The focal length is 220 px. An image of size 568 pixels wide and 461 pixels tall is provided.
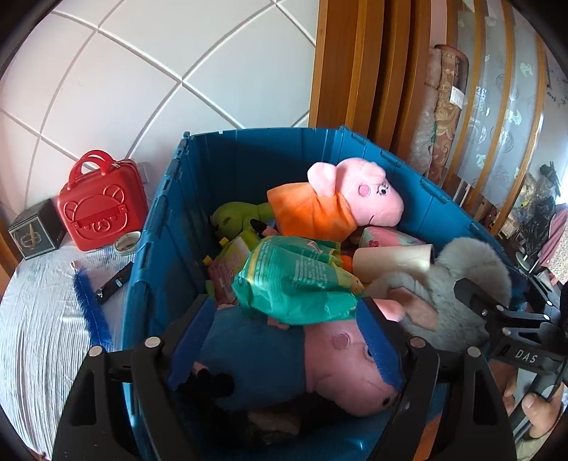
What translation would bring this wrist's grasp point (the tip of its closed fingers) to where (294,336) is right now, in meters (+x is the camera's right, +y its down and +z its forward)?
(0.008, 0.037, 0.019)

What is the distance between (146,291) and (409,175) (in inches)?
15.47

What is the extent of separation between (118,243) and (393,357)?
686 millimetres

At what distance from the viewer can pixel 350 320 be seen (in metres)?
0.152

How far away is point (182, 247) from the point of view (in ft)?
0.754

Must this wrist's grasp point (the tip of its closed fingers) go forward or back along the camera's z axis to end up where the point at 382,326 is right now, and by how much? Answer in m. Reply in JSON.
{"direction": "back", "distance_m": 0.048}

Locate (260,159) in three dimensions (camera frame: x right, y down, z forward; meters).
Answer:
(-0.055, -0.196, 0.504)

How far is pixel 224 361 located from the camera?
0.435 ft

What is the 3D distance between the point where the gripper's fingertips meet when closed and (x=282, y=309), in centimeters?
1.2

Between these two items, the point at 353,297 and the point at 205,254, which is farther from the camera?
the point at 205,254

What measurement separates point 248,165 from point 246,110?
28.9 cm

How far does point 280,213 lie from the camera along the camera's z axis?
28.9cm

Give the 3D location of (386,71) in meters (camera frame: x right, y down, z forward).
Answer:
(0.369, -0.600, 0.533)

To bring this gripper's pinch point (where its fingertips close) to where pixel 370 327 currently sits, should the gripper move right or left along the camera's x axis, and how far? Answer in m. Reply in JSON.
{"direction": "right", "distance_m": 0.041}

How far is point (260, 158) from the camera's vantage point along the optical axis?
0.503m

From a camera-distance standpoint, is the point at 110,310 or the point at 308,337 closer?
the point at 308,337

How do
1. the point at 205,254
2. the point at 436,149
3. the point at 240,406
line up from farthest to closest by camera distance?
the point at 436,149
the point at 205,254
the point at 240,406

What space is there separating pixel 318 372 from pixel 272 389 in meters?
0.036

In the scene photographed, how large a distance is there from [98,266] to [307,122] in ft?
2.867

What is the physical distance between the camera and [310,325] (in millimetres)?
155

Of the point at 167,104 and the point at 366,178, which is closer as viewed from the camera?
the point at 366,178

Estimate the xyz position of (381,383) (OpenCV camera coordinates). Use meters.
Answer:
(0.070, 0.103, 0.119)

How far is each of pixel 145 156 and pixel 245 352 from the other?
733 millimetres

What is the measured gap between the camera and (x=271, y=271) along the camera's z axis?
0.144 metres

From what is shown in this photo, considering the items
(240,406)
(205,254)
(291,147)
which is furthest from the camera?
(291,147)

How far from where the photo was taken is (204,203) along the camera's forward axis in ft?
1.481

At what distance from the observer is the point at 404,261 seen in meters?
0.206
